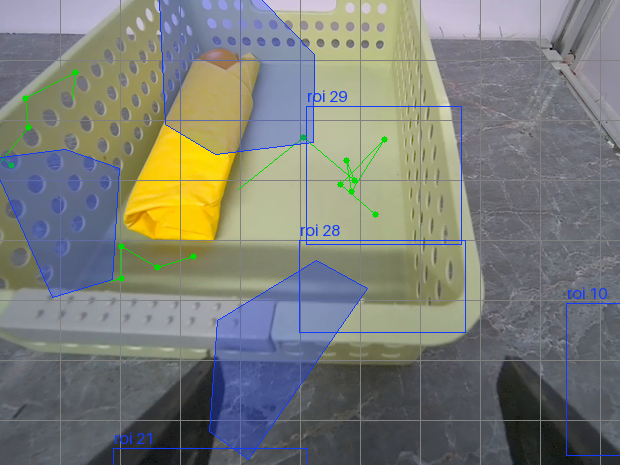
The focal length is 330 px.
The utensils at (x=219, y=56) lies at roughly twenty-nine centimetres from the camera.
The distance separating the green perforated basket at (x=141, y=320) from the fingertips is six centimetres.
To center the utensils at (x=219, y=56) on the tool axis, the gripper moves twelve centimetres left and six centimetres up.
